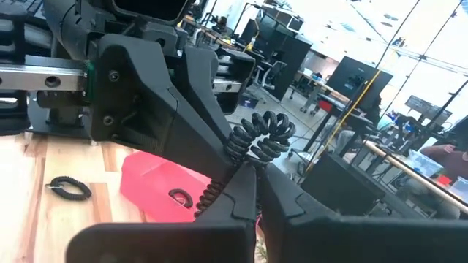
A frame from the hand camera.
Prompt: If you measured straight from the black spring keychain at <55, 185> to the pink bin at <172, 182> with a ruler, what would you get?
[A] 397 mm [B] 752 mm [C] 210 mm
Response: [C]

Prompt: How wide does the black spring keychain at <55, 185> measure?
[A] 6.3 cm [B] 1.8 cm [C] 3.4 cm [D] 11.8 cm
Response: [C]

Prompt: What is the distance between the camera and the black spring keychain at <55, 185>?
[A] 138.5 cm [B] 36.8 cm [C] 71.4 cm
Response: [B]

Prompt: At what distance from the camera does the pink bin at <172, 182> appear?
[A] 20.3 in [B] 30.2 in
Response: [A]

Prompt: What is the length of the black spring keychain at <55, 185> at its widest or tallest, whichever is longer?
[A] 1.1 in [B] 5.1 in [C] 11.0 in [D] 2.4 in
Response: [D]

